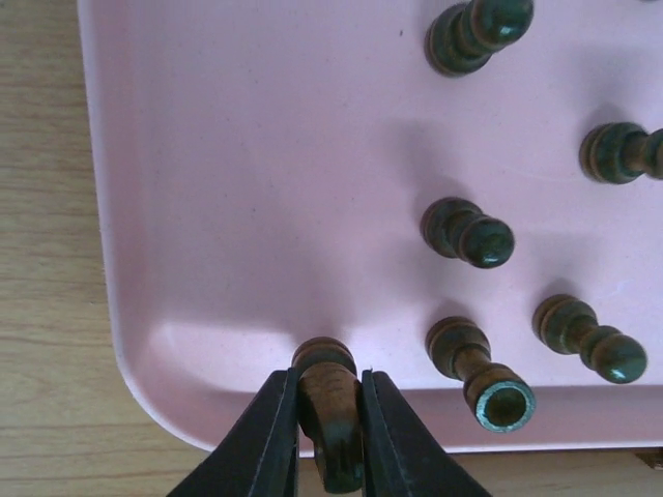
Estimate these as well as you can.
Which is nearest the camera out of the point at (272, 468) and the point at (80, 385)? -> The point at (272, 468).
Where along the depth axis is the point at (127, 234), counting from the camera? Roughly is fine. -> About 10 centimetres.
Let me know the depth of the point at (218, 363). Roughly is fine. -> About 11 centimetres.
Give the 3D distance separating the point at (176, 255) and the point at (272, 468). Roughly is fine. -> About 7 centimetres.
